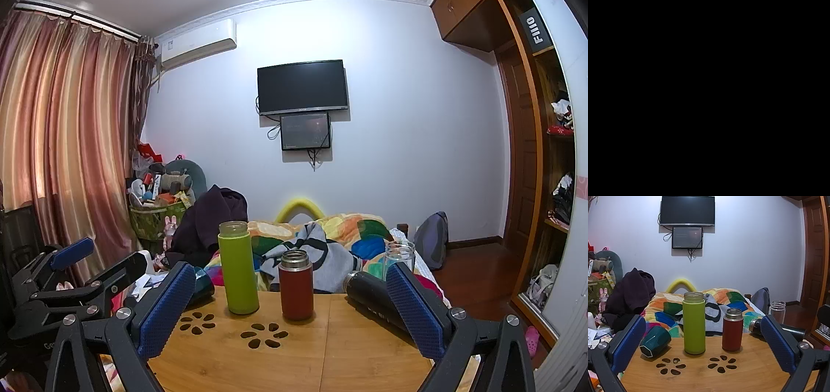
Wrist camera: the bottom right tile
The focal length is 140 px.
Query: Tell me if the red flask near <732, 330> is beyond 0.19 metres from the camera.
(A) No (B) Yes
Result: (B)
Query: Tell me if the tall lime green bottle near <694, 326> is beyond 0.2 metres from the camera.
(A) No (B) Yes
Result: (B)
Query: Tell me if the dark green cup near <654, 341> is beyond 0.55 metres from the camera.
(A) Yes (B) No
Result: (B)
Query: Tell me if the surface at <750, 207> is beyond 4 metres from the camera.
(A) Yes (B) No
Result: (B)
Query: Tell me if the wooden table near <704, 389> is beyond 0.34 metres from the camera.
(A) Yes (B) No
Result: (B)
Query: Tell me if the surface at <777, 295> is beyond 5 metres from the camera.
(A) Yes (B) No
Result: (B)
